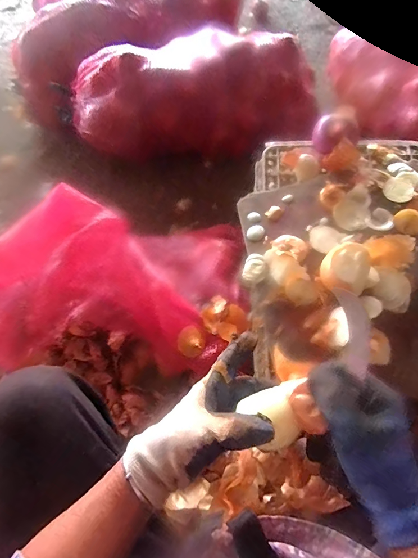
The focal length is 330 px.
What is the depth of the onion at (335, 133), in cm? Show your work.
Endpoints: (311, 140), (357, 122)
Physical span ≈ 8.7 cm
Span in pixels = √((357 - 311)² + (140 - 122)²) = 49 px
Distance from the camera = focal length · physical span / span in pixels = 330 · 8.7 / 49 = 58.6 cm
